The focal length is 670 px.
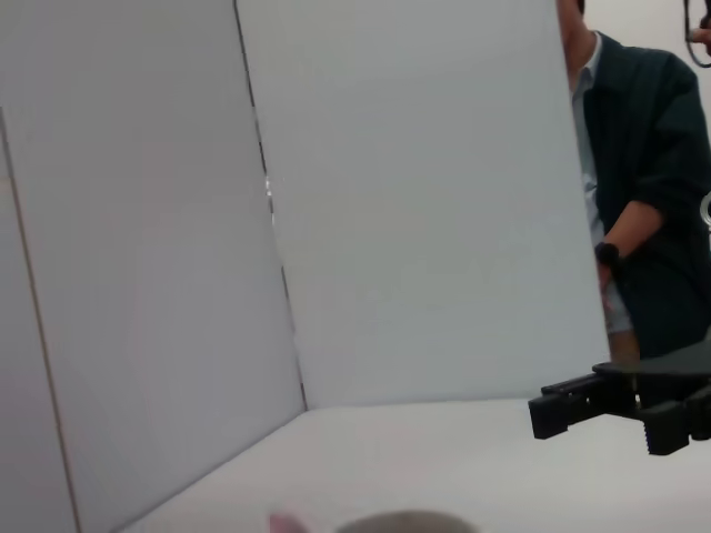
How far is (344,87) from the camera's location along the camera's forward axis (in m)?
0.837

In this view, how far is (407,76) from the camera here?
0.806 meters

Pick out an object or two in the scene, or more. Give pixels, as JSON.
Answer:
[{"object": "dark jacket", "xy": [644, 197]}]

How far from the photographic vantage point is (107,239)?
2.074ft

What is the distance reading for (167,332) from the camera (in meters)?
0.690

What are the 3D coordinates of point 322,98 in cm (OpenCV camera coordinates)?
(-3.2, -21.5, 85.0)

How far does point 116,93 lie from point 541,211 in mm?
470

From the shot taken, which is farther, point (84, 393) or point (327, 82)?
point (327, 82)

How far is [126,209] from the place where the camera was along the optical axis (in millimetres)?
658

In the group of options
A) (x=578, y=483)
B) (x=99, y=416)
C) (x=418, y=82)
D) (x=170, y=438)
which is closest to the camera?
(x=578, y=483)

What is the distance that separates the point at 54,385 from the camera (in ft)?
1.845

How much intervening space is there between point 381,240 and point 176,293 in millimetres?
269

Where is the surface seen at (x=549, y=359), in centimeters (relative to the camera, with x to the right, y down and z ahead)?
(23.4, 10.5, 79.2)

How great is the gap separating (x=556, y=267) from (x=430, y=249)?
5.79 inches

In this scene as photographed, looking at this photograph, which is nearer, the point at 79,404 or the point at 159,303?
the point at 79,404

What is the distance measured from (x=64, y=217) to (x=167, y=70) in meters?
0.231

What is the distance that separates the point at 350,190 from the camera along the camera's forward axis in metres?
0.854

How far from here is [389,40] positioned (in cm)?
80.8
